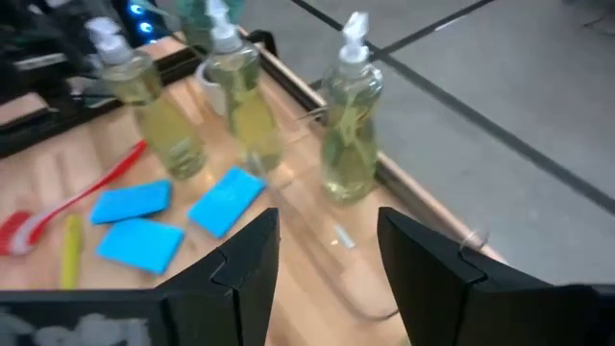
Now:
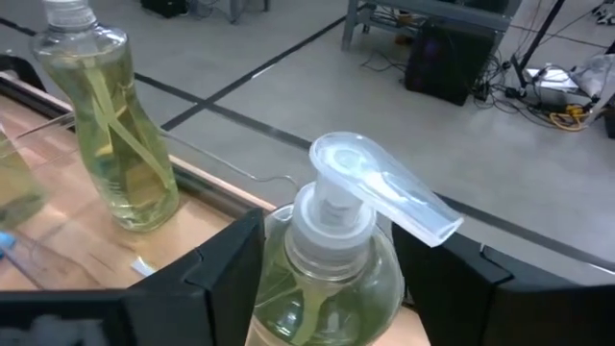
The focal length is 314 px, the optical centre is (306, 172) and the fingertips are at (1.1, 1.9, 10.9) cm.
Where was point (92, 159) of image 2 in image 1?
[329, 150]
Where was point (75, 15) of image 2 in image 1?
[357, 69]
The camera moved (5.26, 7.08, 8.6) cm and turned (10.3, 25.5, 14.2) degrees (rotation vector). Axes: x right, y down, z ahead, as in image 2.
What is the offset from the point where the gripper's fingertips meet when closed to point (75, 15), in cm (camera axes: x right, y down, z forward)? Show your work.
Same point in image 1: (357, 69)
Lens distortion: small
With the camera's turn undone = (357, 69) rotated by (-10.3, -25.5, -14.2) degrees = (196, 134)
Parallax in x = 196 − 75 = 121 px
Pixels from centre = 196 − 306 = -110 px
Depth = (focal length × move right − pixels from centre × move ahead) / parallax = (314 × 5.26 − (-110) × 8.6) / 121 = (1651.64 − (-946)) / 121 = 2597.64 / 121 = 21.5 cm
Right of the camera ≈ -16.0 cm
Down from the camera ≈ -10.9 cm
From the fingertips = (right, down, depth) − fingertips = (-16.0, -10.9, 21.5) − (1.1, 1.9, 10.9) = (-17.1, -12.8, 10.6) cm
Between the fingers? no
